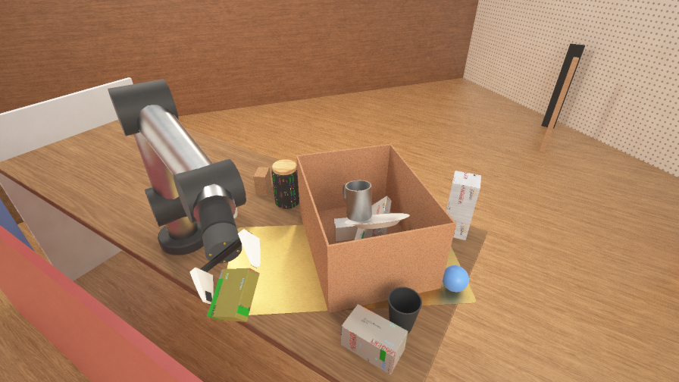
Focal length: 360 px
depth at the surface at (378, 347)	72.9 cm
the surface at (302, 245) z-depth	106.8 cm
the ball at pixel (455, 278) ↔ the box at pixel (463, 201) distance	23.6 cm
